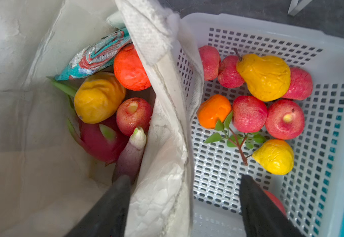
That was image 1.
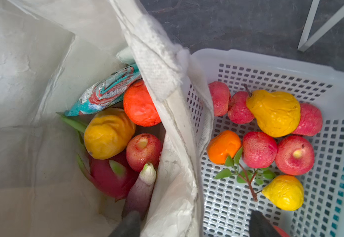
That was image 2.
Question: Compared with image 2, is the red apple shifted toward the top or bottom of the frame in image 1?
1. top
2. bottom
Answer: 1

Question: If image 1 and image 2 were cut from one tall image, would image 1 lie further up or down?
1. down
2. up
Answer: 1

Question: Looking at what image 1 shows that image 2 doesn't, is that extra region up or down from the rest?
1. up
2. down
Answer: 2

